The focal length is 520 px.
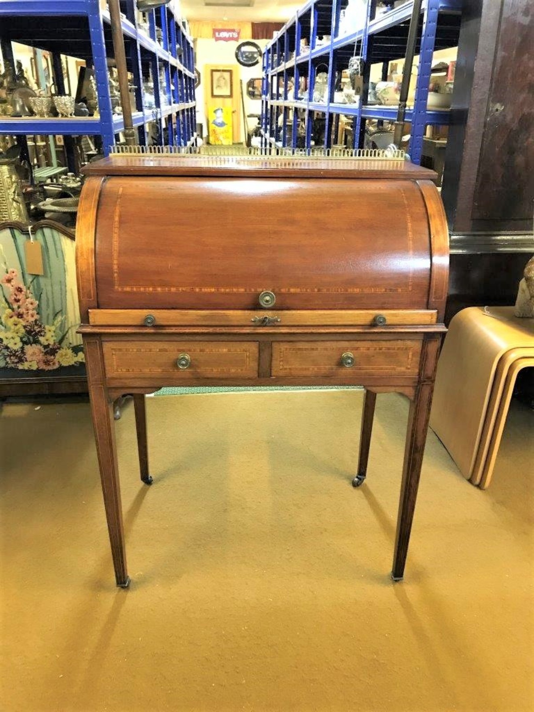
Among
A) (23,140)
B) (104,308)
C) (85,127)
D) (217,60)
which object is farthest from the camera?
(217,60)

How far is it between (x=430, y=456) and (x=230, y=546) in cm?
101

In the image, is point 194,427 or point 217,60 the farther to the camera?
point 217,60

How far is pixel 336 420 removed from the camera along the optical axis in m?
2.56

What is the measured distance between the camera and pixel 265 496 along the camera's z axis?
6.66 ft

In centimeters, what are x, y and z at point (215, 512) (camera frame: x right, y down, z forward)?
(-19, 58, 195)

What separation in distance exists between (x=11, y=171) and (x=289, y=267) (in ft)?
6.10

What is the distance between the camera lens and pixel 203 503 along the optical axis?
1.99 metres

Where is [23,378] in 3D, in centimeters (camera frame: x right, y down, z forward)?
(-118, 11, 254)

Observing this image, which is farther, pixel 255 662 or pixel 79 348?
pixel 79 348

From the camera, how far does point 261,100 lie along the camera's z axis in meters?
10.3

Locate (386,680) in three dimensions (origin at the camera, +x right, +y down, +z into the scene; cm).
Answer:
(31, 85, 138)

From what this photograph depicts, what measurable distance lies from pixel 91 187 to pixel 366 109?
7.32 feet

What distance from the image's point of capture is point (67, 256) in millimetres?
2385

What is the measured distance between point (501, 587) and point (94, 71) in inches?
110

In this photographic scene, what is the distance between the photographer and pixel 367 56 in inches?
122

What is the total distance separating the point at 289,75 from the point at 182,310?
21.6 feet

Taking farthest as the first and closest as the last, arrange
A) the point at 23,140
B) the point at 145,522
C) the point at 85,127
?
the point at 23,140 → the point at 85,127 → the point at 145,522

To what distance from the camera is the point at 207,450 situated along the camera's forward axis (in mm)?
2307

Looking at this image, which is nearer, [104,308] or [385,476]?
[104,308]

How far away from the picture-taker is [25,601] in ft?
5.16

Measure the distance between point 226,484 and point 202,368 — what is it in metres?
0.88

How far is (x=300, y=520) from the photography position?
75.3 inches
